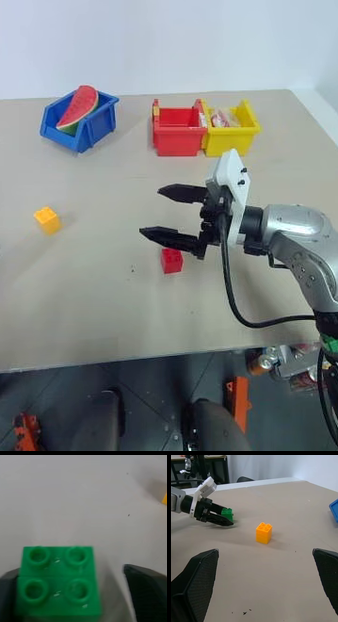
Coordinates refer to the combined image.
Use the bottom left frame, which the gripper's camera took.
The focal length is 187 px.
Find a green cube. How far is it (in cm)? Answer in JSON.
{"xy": [58, 590], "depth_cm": 7.4}
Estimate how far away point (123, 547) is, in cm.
12.1
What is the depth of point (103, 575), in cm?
10.9
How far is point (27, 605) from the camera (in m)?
0.071
